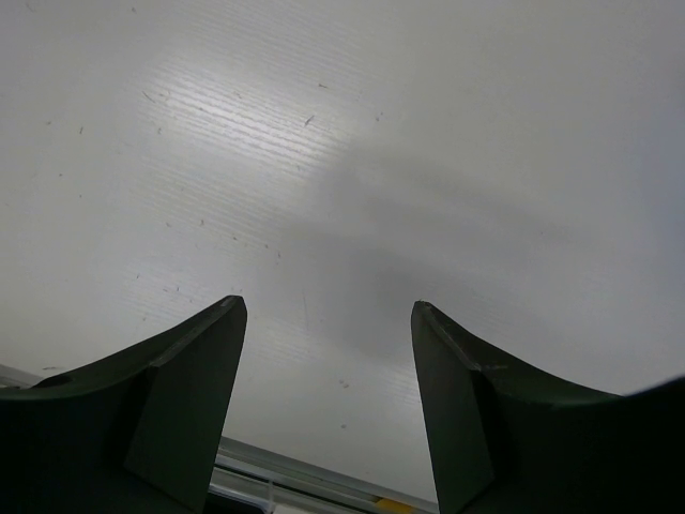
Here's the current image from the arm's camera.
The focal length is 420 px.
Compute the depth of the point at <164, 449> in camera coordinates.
approximately 8.7 centimeters
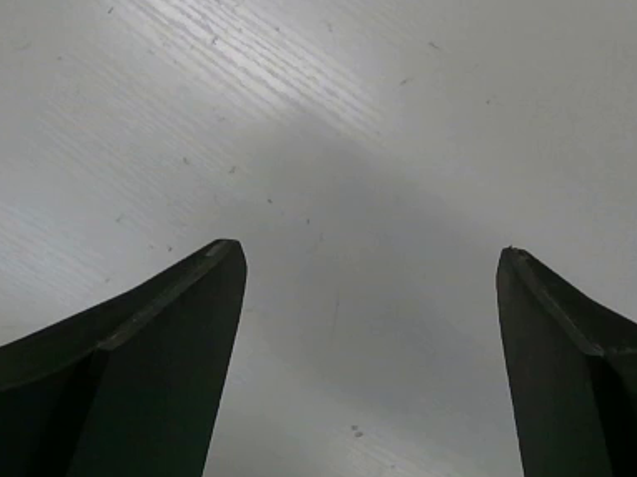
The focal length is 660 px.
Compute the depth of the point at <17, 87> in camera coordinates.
approximately 36.4 centimeters
